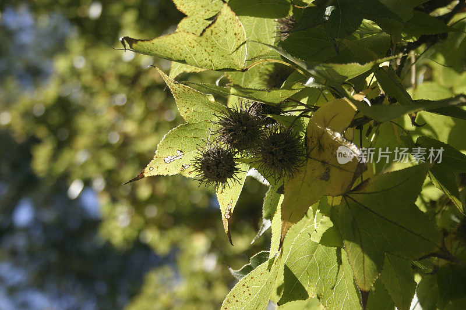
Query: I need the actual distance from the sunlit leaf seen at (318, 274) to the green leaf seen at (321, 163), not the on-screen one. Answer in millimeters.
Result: 95 mm.
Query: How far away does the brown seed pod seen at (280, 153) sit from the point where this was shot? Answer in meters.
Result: 0.297 m.
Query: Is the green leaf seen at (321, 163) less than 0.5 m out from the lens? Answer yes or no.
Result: Yes.
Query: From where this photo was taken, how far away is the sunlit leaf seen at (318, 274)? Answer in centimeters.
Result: 33.3 cm.
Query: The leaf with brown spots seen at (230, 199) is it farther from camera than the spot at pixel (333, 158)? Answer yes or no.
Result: Yes.
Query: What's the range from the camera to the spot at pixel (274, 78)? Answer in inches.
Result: 14.7 in.
